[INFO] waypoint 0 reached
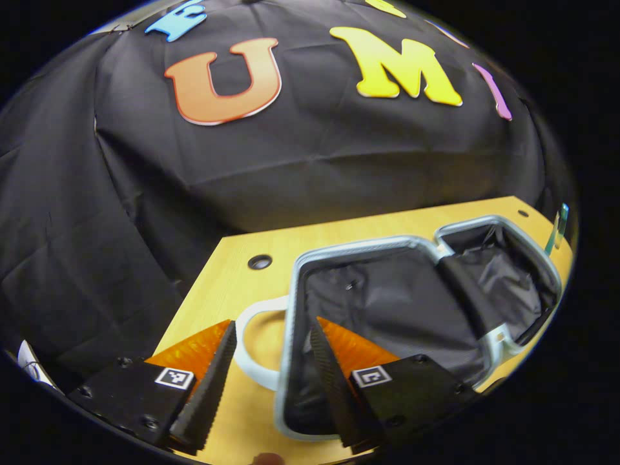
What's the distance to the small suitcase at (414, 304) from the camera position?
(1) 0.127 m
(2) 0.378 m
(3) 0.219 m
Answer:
(3)
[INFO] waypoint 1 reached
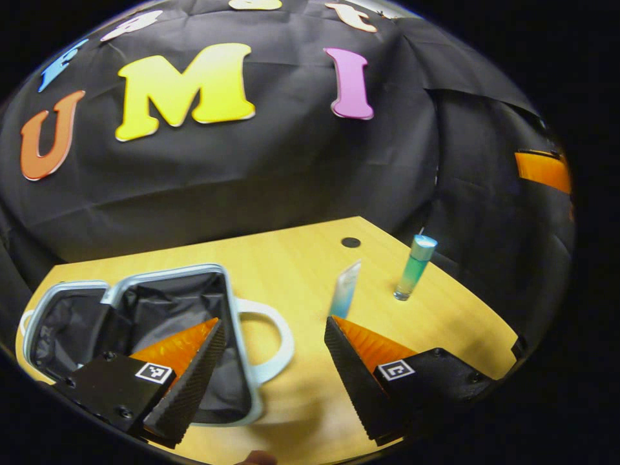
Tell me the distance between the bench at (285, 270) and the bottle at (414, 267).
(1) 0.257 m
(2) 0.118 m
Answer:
(1)
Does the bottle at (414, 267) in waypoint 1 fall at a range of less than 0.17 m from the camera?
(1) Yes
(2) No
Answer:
(2)
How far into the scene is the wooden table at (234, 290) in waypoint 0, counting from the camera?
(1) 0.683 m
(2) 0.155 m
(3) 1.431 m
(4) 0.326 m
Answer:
(4)
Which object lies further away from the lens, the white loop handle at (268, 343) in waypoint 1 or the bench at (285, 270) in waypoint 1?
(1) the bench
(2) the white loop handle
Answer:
(1)
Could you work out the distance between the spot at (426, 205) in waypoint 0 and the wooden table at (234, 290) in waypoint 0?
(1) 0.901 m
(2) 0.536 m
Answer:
(2)
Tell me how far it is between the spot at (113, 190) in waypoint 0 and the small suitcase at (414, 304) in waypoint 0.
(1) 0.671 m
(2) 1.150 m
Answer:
(1)
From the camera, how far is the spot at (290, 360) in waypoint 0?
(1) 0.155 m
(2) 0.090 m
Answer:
(1)
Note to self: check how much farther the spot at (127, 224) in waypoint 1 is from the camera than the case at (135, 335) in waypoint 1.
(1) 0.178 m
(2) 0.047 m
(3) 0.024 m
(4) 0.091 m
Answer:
(1)
